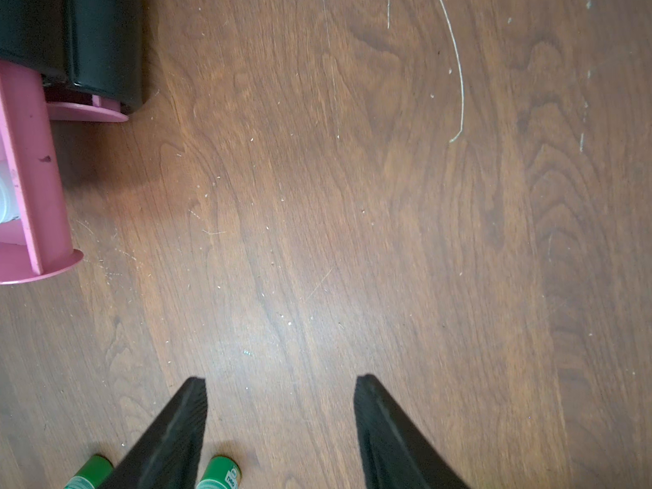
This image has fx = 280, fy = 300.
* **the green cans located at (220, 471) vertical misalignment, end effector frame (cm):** down 19.3
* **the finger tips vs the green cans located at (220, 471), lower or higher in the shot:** higher
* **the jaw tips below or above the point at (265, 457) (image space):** above
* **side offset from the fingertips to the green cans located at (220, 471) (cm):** left 5.8
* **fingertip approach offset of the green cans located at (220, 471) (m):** 0.070
